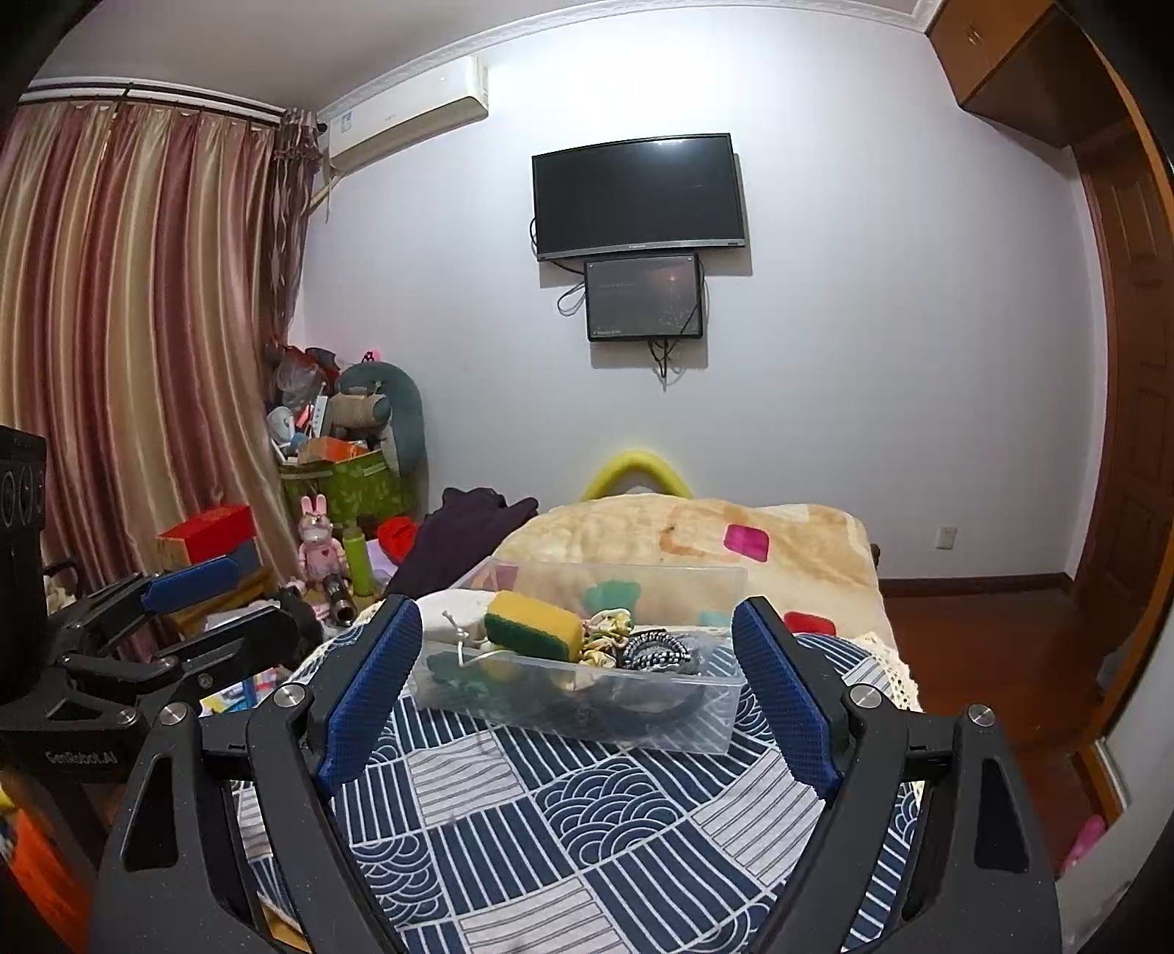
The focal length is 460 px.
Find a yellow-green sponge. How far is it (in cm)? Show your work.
Position in the image: (532, 627)
Endpoints: (486, 613), (582, 643)
Size in the image = √((582 - 486)² + (643 - 613)²) = 101 px
Physical size ≈ 6.7 cm
Distance = focal length × physical size / size in the image = 460 × 6.7 / 101 = 30.5 cm
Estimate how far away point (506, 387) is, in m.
1.715
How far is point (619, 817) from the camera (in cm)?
22.0
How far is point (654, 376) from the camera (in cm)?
153.9
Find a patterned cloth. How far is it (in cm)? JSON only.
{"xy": [491, 839], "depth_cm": 20.8}
